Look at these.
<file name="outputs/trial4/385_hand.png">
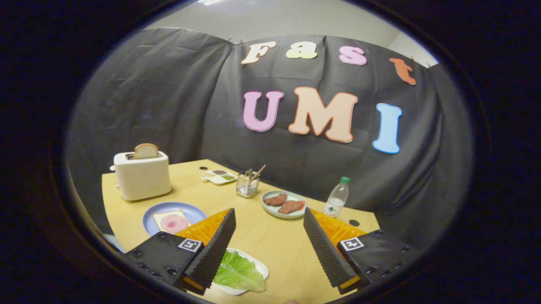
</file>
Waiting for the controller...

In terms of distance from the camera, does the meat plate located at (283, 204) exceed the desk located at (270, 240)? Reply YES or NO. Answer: YES
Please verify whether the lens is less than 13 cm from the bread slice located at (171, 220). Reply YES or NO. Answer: NO
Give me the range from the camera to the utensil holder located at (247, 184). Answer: The distance between the camera and the utensil holder located at (247, 184) comes out to 57 cm.
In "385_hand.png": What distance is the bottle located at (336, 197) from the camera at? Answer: The range from the camera to the bottle located at (336, 197) is 40 cm.
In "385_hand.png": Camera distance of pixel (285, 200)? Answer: Measured from the camera, pixel (285, 200) is 60 cm away.
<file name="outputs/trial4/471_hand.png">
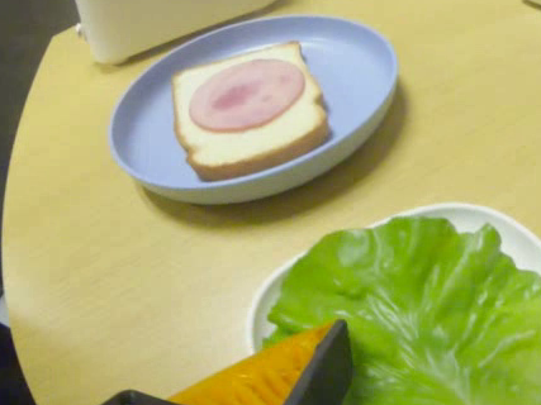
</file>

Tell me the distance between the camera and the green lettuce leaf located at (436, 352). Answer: The distance between the camera and the green lettuce leaf located at (436, 352) comes out to 13 cm.
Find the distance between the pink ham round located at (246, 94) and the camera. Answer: By my estimate, the pink ham round located at (246, 94) is 28 cm from the camera.
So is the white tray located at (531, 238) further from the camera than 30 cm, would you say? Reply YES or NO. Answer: NO
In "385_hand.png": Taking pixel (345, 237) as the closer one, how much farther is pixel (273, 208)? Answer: With pixel (345, 237) set to zero depth, pixel (273, 208) sits at 45 cm.
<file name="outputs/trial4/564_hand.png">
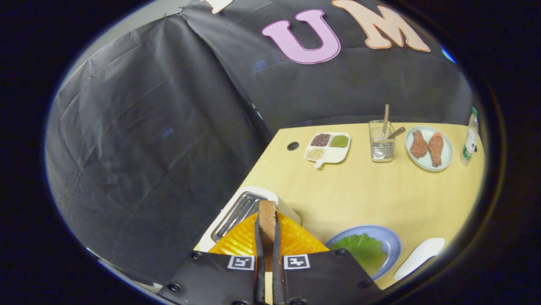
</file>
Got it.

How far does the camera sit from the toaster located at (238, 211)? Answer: Seen from the camera, the toaster located at (238, 211) lies at a depth of 29 cm.
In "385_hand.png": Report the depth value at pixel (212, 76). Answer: Measured from the camera, pixel (212, 76) is 90 cm away.
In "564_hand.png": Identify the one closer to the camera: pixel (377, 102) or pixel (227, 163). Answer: Of pixel (377, 102) and pixel (227, 163), the shallower in depth is pixel (377, 102).
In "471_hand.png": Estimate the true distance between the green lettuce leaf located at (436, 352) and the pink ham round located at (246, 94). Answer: The actual distance between the green lettuce leaf located at (436, 352) and the pink ham round located at (246, 94) is close to 22 cm.
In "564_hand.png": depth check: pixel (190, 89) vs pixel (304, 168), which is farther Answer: Between pixel (190, 89) and pixel (304, 168), the object deeper in the scene is pixel (190, 89).
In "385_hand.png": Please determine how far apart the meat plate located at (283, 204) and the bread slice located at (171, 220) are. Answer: The real-world distance between the meat plate located at (283, 204) and the bread slice located at (171, 220) is approximately 43 cm.
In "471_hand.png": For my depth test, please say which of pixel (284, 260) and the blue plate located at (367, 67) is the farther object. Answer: Of pixel (284, 260) and the blue plate located at (367, 67), the more remote from the camera is the blue plate located at (367, 67).
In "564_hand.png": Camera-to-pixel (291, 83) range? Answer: Pixel (291, 83) lies at roughly 63 cm from the camera.
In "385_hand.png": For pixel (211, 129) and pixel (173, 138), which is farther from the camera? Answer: Between pixel (211, 129) and pixel (173, 138), the object deeper in the scene is pixel (211, 129).
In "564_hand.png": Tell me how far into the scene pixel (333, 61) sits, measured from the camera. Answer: The z-distance from the camera to pixel (333, 61) is 46 cm.
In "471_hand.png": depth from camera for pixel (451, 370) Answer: From the lens, pixel (451, 370) is about 12 cm away.
